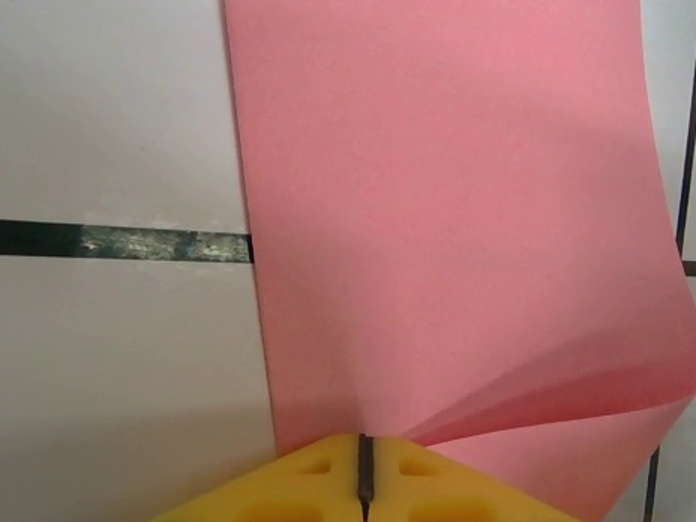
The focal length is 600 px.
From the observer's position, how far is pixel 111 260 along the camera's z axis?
73 mm

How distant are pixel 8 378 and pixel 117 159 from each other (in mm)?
28

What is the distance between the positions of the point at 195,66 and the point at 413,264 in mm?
46

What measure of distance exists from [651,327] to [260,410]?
100 millimetres

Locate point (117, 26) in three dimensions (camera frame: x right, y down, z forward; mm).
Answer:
(-28, -28, 71)

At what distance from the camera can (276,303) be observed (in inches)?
3.39

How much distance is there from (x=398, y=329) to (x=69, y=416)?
0.164 ft

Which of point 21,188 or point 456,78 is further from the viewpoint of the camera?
point 456,78

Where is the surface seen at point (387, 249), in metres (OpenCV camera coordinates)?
(0.006, -0.002, 0.096)

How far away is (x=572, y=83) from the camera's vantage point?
4.59 inches

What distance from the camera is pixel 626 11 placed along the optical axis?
123mm

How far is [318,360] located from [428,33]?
55 mm

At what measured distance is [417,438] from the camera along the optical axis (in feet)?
0.338

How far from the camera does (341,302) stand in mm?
92

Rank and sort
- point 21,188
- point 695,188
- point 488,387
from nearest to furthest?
point 21,188
point 488,387
point 695,188

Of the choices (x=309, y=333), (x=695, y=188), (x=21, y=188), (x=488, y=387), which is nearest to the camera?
(x=21, y=188)

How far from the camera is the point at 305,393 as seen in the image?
9.0 centimetres

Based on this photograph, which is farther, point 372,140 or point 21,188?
point 372,140

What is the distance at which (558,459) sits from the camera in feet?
0.409

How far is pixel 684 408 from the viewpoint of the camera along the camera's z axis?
153 millimetres

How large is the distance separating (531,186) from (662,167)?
0.151 feet

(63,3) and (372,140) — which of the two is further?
(372,140)

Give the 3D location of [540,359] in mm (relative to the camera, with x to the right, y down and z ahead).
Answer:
(39, 20, 118)
